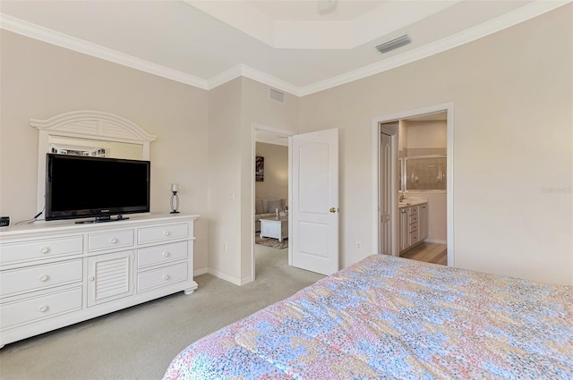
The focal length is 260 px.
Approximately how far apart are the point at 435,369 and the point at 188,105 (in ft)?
12.5

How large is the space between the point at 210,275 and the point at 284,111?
2632 mm

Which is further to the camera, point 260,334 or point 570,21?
point 570,21

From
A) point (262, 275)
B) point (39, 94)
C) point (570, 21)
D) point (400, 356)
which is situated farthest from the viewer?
point (262, 275)

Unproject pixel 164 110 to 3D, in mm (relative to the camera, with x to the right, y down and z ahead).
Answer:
(-1597, -1041, 3402)

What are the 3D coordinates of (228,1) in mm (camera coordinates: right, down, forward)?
(-534, -1747, 2408)

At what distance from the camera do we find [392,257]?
2.13 meters

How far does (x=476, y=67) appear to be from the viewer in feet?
8.51

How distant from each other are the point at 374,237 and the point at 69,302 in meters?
3.25

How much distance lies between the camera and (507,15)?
2.36m

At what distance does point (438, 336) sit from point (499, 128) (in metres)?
2.35

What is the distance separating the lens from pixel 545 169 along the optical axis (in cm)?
224

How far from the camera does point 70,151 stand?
2.66 meters

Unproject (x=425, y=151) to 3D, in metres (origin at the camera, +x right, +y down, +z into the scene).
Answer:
(3.28, -0.91, 6.12)

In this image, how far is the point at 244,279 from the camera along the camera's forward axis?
339 centimetres

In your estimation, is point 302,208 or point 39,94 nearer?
point 39,94

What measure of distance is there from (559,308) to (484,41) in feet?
8.12

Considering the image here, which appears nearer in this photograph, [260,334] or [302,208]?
[260,334]

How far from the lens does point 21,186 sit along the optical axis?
2.44 m

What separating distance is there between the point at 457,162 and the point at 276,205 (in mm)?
5365

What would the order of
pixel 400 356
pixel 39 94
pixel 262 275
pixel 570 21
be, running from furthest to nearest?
1. pixel 262 275
2. pixel 39 94
3. pixel 570 21
4. pixel 400 356

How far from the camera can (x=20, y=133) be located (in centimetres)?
243

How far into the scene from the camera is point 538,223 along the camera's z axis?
228 cm
